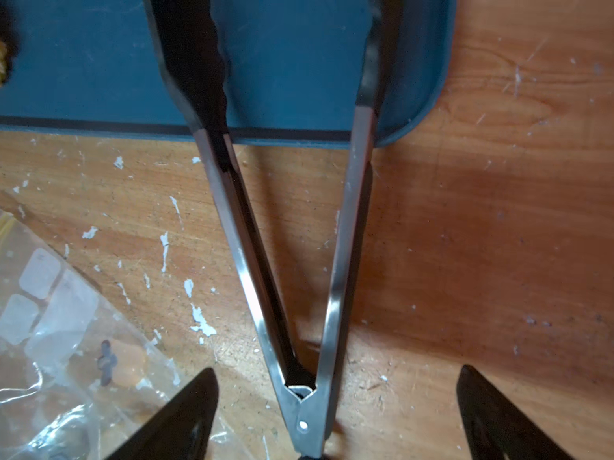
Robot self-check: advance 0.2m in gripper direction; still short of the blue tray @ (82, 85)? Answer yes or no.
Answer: No.
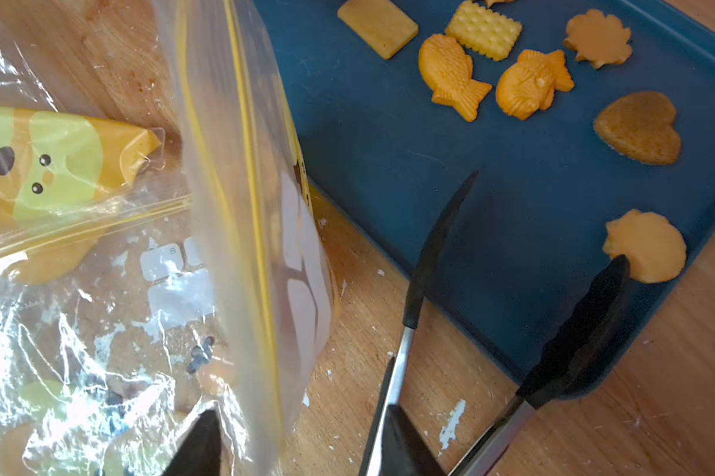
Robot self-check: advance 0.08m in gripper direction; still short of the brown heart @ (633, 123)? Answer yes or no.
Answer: Yes.
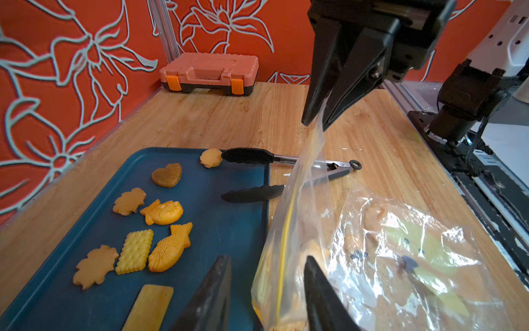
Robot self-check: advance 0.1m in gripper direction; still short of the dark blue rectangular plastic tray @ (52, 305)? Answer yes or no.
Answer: No.
